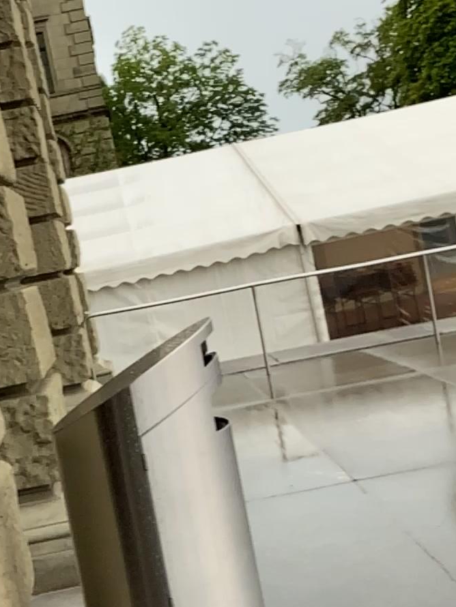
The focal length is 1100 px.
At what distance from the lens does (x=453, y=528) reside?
4.95 metres

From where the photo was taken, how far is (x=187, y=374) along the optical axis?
2.91 meters

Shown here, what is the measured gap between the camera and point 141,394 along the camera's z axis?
283 cm

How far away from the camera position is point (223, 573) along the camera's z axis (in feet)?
9.66

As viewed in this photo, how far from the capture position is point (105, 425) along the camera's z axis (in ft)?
9.28

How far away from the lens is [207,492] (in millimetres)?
2919
